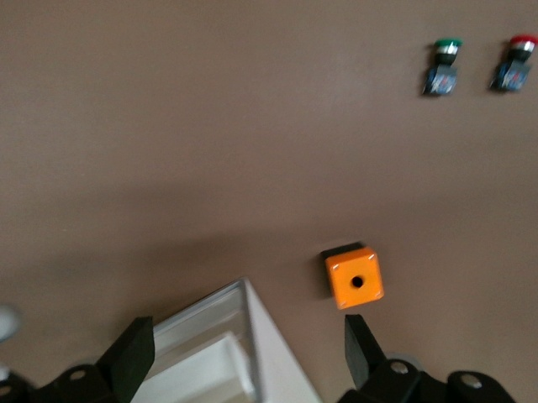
Is the orange box located at [351, 264] positioned less than 34 inches from the arm's fingertips?

Yes

